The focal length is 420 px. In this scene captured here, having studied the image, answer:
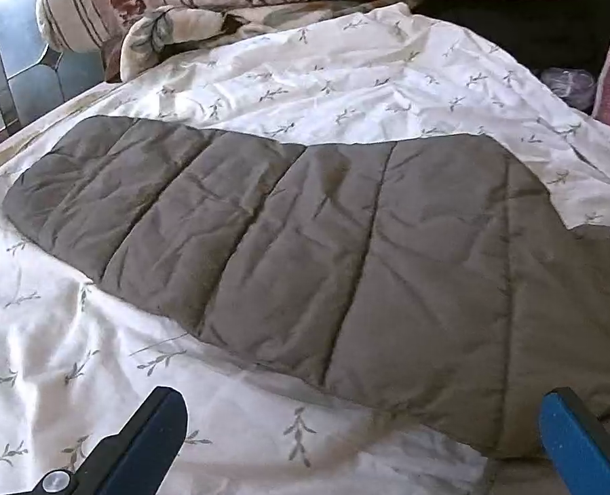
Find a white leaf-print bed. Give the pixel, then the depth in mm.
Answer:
[28,359], 195 mm

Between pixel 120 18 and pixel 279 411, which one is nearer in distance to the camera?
pixel 279 411

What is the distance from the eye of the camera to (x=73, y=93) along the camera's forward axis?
2.525ft

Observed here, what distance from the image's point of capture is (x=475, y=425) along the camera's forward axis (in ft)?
0.443

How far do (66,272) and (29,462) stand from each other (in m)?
0.126

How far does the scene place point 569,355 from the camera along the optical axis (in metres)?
0.146

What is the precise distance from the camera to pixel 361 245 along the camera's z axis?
20.9 cm

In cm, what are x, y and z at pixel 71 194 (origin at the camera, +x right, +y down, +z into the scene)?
(-16.9, -4.0, 26.8)

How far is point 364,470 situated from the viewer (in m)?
0.160

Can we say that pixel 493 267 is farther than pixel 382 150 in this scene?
No

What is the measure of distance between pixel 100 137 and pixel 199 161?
0.331ft

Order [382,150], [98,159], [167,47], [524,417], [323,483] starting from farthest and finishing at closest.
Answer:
[167,47] → [98,159] → [382,150] → [323,483] → [524,417]

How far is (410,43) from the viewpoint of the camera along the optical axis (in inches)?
16.02

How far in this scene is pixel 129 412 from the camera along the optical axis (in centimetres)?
17.7

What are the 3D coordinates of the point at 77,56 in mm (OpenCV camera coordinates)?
(-498, -405, 732)

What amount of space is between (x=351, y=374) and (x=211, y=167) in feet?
0.597

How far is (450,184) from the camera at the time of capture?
0.213 m

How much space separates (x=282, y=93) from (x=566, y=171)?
0.271m
